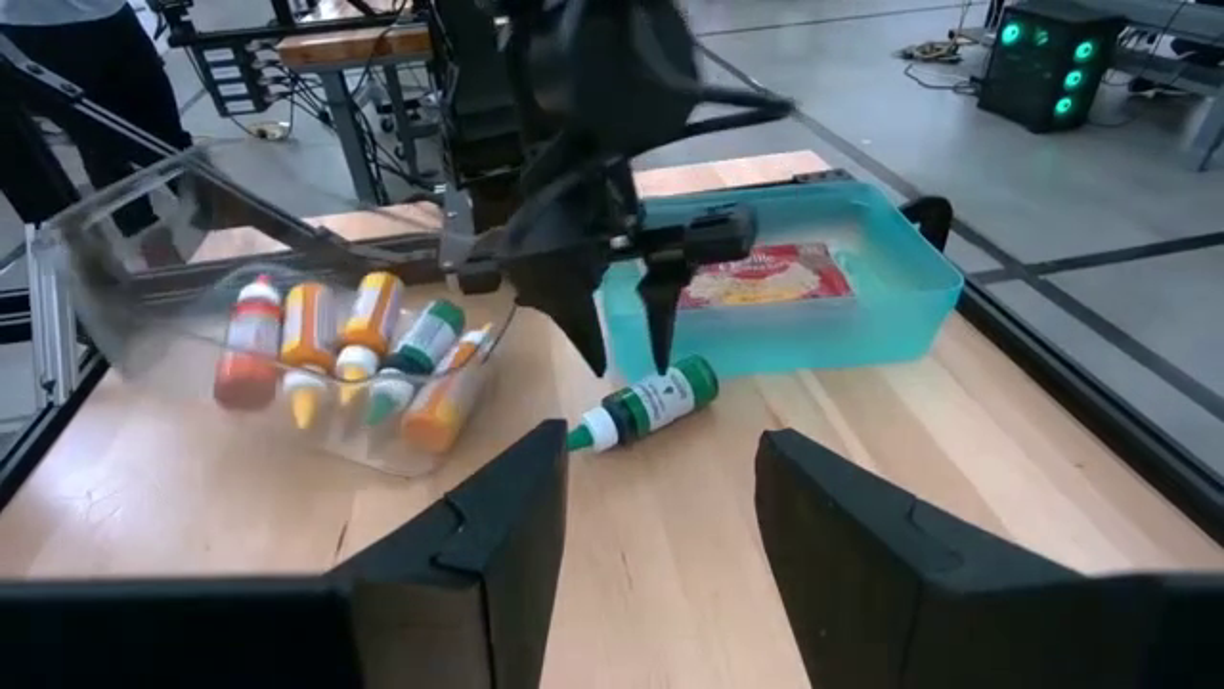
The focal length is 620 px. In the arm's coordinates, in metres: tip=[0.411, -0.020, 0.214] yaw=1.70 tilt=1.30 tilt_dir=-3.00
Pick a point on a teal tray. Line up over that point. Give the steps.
Teal tray: at (869, 328)
Where the gripper would land: below the image
Offset right in the image ≈ 0.160 m
Offset up in the image ≈ 0.286 m
Image right, in the arm's axes = (cos(yaw), sin(yaw)) = (cos(1.70), sin(1.70)) = (-0.129, 0.992)
Image up, in the arm's axes = (-sin(yaw), cos(yaw)) = (-0.992, -0.129)
Move = offset right * image right + offset up * image up = 0.160 * (-0.129, 0.992) + 0.286 * (-0.992, -0.129) = (-0.304, 0.122) m
Target = tip + move = (0.411, -0.020) + (-0.304, 0.122) = (0.107, 0.102) m
Length of the move = sqrt((-0.304)^2 + 0.122^2) = 0.328 m
Lined up before moving (within 0.02 m)? 0.328 >= 0.02, so no
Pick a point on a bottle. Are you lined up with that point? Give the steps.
Bottle: at (660, 399)
Where the gripper would land: below the image
Offset right in the image ≈ 0.007 m
Offset up in the image ≈ 0.233 m
Image right, in the arm's axes = (cos(yaw), sin(yaw)) = (cos(1.70), sin(1.70)) = (-0.129, 0.992)
Image up, in the arm's axes = (-sin(yaw), cos(yaw)) = (-0.992, -0.129)
Move = offset right * image right + offset up * image up = 0.007 * (-0.129, 0.992) + 0.233 * (-0.992, -0.129) = (-0.232, -0.023) m
Target = tip + move = (0.411, -0.020) + (-0.232, -0.023) = (0.179, -0.043) m
Length of the move = sqrt((-0.232)^2 + (-0.023)^2) = 0.233 m
Lined up (within 0.02 m)? 0.233 >= 0.02, so no
